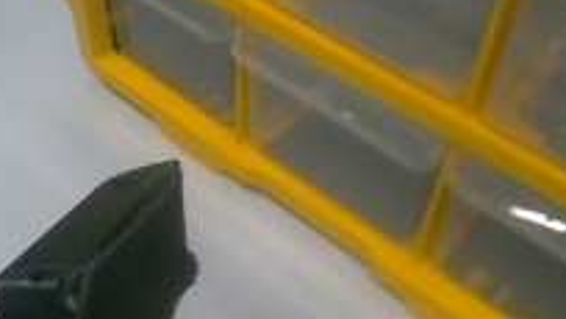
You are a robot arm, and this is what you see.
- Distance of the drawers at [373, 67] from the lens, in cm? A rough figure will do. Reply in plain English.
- The camera is separated from the drawers at [373, 67] by 25 cm.
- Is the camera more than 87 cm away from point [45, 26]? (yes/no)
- no
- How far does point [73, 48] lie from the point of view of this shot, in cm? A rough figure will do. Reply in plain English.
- Along the camera's viewing axis, point [73, 48] is 45 cm out.
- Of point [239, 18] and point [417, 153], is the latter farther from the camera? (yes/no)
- no
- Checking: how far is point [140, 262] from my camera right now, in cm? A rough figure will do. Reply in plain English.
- Point [140, 262] sits 8 cm from the camera.
